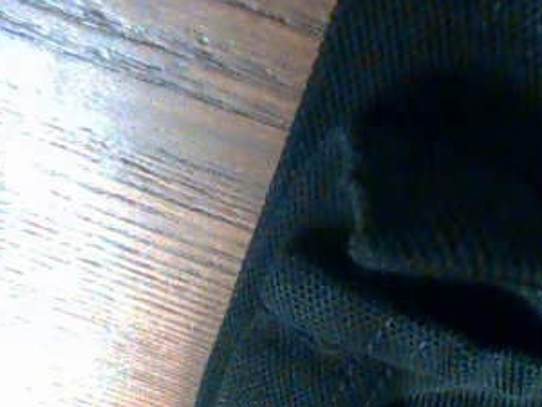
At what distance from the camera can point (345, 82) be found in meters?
0.064

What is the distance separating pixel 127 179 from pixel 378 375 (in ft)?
0.141

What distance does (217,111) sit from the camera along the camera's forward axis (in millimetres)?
71

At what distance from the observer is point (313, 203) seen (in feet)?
0.235

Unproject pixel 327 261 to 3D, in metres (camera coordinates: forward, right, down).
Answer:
(0.074, 0.007, 0.007)

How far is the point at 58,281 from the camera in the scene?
9.6cm

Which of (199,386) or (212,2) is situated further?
(199,386)

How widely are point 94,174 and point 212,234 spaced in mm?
17

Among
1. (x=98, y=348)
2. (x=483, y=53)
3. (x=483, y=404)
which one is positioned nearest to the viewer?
(x=483, y=53)

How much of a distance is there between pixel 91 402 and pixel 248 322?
0.144ft

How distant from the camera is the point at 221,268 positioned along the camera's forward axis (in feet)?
0.279

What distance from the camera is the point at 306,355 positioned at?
3.32 inches

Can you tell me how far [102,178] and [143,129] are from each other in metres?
0.011

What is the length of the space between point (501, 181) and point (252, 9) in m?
0.033

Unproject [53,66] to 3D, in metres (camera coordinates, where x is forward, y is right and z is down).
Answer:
(0.075, -0.025, -0.016)

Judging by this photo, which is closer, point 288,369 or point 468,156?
point 468,156

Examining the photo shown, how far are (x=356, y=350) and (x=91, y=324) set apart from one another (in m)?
0.045

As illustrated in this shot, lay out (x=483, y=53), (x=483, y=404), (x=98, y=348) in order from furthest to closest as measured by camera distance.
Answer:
(x=98, y=348)
(x=483, y=404)
(x=483, y=53)

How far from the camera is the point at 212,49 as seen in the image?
0.221 feet

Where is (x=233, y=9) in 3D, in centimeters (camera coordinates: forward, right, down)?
(6.4, -0.3, -2.0)

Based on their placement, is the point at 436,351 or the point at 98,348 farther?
the point at 98,348

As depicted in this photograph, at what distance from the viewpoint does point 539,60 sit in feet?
0.187

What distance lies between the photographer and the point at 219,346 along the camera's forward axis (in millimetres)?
92
